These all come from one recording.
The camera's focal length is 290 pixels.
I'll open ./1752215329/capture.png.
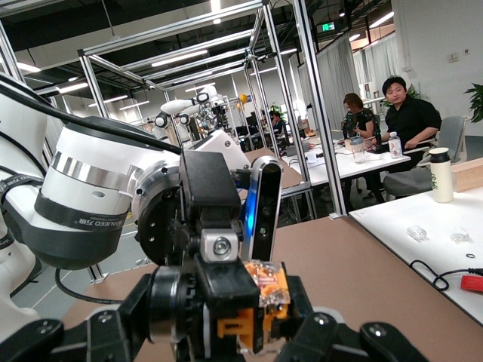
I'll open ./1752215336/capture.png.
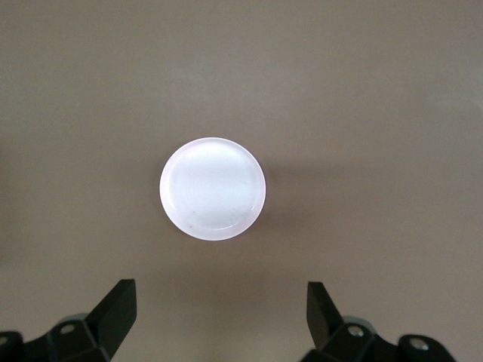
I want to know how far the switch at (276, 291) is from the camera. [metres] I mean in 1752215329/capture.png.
~0.128 m.
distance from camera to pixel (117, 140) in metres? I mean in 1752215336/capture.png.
~0.506 m.
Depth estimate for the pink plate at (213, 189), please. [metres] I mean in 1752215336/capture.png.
~0.526 m.
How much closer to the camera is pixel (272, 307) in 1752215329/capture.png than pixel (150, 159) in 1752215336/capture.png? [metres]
0.393 m.
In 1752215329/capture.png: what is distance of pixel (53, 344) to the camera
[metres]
~0.100 m.
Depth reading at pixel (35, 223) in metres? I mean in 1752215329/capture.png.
~0.283 m.
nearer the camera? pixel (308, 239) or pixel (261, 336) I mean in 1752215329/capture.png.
Pixel (261, 336).
